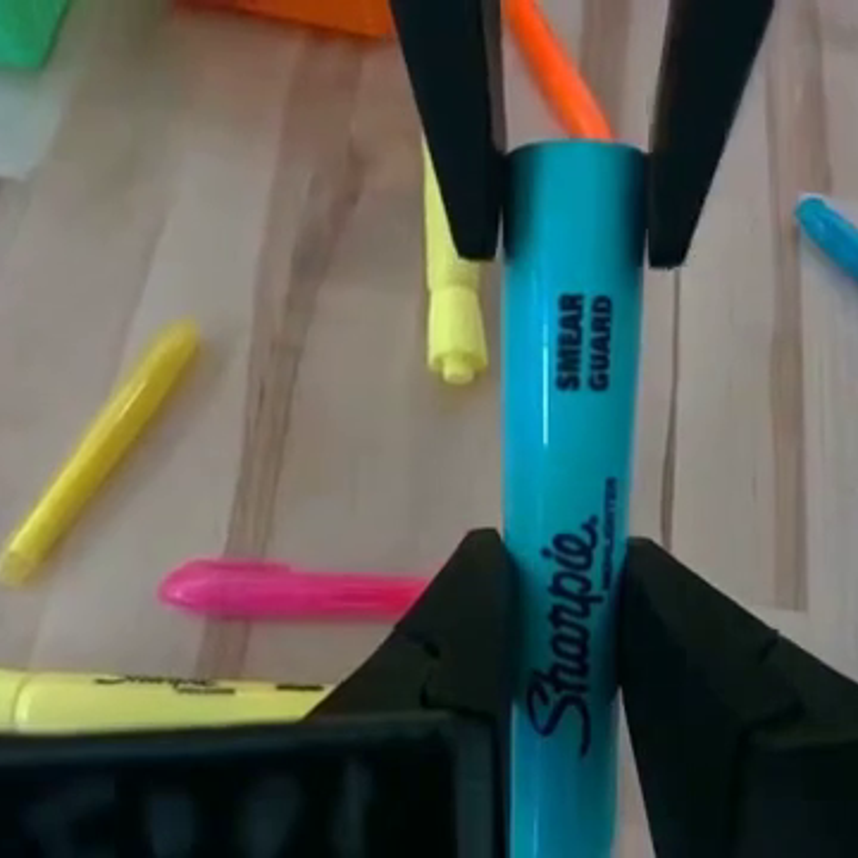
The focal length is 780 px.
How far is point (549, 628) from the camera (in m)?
0.093
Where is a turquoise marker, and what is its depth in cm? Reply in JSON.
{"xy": [577, 177], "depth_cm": 8.8}
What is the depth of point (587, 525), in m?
0.092
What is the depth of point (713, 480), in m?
0.244
